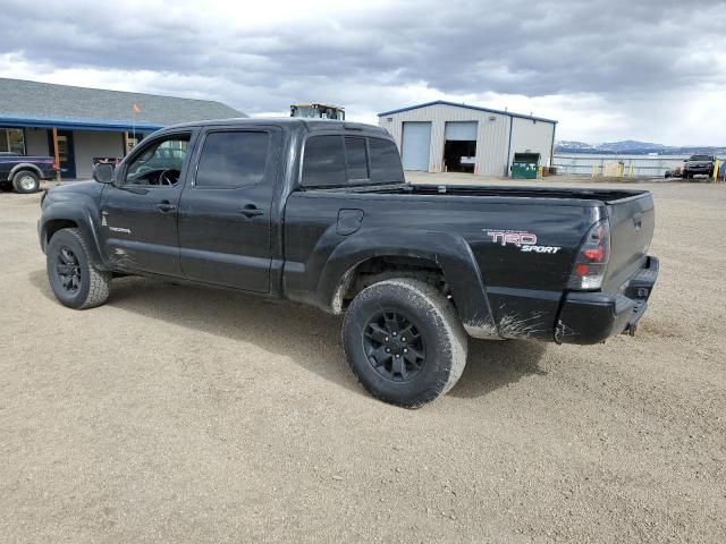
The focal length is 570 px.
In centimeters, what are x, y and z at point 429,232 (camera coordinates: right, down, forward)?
(41, -24, 353)

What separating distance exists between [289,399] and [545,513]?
5.94 ft

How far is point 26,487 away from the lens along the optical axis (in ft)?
9.38

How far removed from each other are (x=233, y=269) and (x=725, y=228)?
11.8m

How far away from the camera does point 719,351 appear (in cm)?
470

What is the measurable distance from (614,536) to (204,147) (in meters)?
3.95

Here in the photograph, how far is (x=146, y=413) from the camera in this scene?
3648 mm

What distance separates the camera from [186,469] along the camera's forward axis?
304 centimetres

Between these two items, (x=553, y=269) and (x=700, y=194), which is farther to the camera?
(x=700, y=194)

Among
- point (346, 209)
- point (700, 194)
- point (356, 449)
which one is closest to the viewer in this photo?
point (356, 449)

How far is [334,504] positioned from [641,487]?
1.57 metres

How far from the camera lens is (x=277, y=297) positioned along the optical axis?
4391 millimetres

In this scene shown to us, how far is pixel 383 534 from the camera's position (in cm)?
258

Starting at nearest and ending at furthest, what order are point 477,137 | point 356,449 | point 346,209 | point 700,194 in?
point 356,449 → point 346,209 → point 700,194 → point 477,137

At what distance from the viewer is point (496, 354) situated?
471cm

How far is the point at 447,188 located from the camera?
535 centimetres

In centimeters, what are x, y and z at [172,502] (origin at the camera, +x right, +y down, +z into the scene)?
(-92, 112, 277)

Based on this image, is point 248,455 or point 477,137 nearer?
point 248,455

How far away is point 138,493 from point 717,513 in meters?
2.79

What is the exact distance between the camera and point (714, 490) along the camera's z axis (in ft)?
9.50

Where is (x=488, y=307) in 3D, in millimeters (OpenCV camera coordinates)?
(744, 212, 3402)

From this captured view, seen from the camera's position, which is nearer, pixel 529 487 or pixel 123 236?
pixel 529 487

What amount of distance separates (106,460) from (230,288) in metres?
1.79
